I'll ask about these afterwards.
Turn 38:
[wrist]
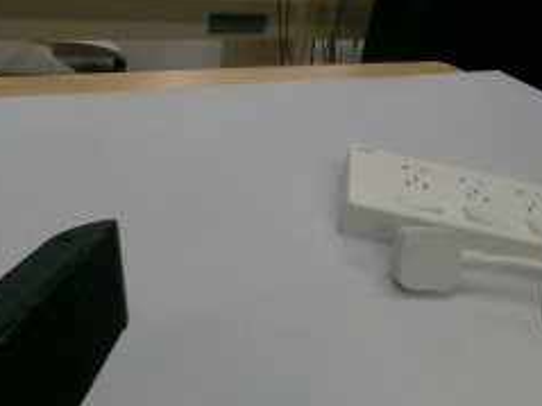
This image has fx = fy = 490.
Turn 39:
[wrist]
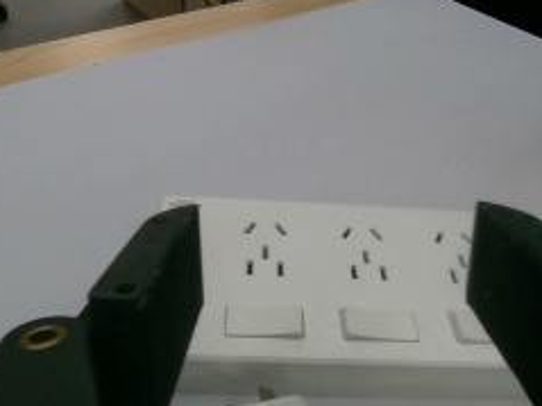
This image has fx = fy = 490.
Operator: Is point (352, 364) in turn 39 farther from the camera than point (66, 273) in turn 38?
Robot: Yes.
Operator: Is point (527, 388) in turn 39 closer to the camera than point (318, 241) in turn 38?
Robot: Yes.
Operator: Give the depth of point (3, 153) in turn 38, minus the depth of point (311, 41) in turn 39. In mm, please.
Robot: -100 mm.
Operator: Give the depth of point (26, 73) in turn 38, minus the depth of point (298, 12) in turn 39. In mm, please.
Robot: 1133 mm.
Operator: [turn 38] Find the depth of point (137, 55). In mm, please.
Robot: 2187 mm.
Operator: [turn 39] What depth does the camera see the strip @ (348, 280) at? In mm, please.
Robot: 204 mm.
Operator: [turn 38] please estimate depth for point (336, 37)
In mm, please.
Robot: 1830 mm.
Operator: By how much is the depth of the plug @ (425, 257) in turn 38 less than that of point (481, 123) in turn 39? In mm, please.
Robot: 82 mm.
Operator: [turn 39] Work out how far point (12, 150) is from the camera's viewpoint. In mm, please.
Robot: 288 mm.
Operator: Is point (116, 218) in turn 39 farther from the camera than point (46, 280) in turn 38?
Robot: Yes.
